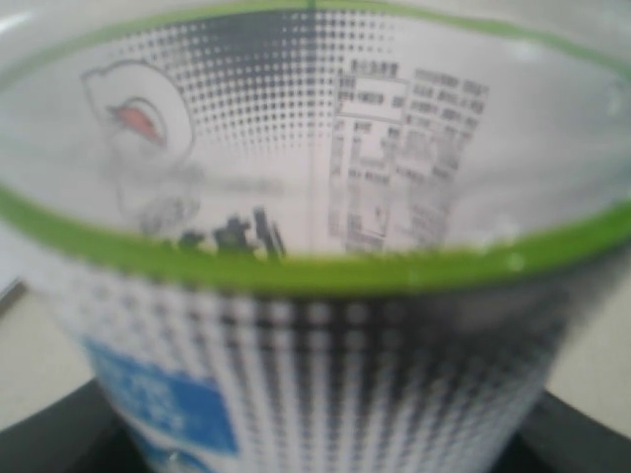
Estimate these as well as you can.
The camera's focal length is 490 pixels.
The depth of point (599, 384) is 7.0in.
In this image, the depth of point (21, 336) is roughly 8.1in.
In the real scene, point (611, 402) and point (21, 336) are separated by 8.9in, point to point.
